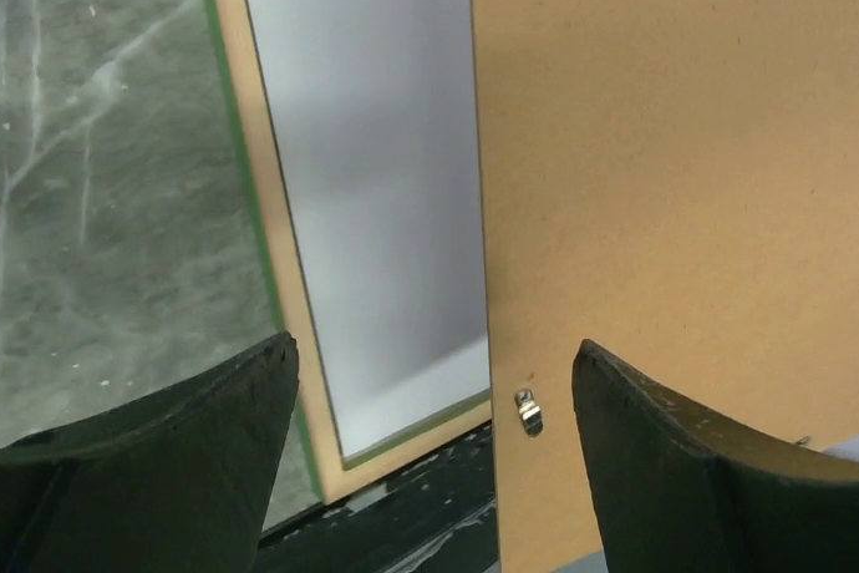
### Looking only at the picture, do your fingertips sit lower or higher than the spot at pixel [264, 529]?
Higher.

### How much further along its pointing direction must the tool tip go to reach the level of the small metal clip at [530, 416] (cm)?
0.9 cm.

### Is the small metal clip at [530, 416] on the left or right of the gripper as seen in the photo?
Right.

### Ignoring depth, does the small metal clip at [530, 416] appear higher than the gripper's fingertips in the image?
No.

